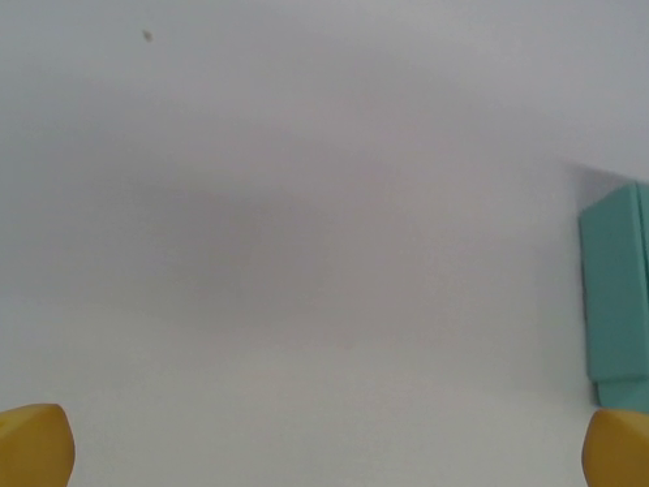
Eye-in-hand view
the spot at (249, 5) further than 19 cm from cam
Yes.
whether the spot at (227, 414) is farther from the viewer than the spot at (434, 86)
No.
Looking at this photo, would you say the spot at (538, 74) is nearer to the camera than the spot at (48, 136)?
No.
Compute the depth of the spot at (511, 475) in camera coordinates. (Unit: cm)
Approximately 24.7 cm.
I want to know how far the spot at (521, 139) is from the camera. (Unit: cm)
Approximately 31.3 cm.
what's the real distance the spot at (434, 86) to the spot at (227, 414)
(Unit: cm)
Approximately 21.9 cm.
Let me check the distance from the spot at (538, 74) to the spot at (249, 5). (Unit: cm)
Approximately 19.0 cm.
